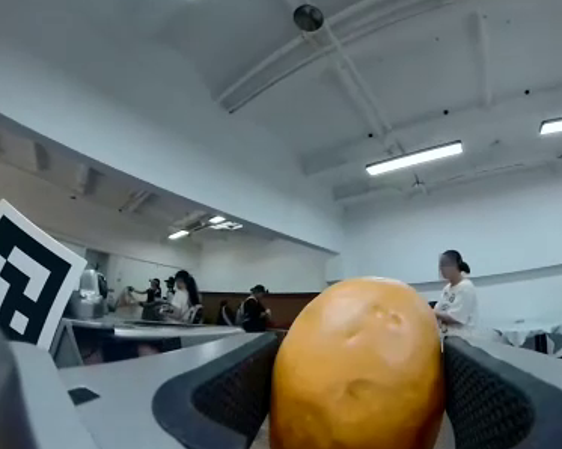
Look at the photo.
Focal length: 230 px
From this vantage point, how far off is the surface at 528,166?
2.24 meters
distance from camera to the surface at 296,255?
5.55 meters
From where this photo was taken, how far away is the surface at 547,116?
1.53 meters
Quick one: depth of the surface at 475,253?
2.72 meters
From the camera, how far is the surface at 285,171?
3.62 meters
